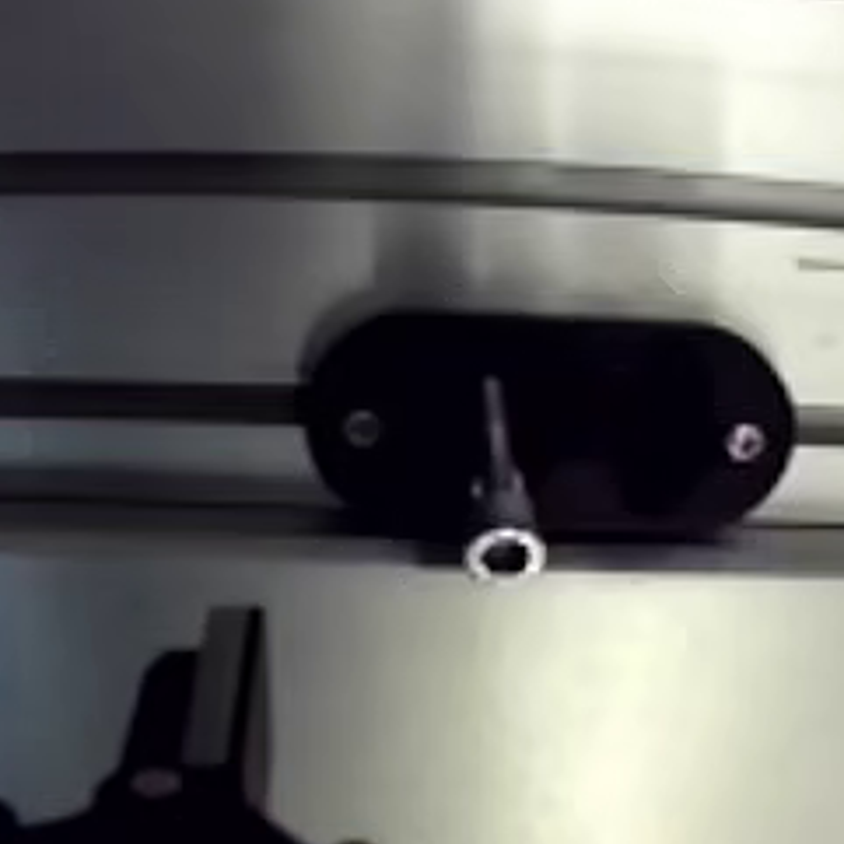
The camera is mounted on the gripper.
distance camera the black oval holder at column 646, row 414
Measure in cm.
Approximately 27.4 cm

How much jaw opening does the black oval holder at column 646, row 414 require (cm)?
Approximately 4.7 cm

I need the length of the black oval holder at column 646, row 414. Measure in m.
Approximately 0.106 m

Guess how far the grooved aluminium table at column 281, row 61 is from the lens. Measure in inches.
Approximately 10.0 in

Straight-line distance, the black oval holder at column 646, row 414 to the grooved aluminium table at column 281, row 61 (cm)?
Approximately 10.3 cm

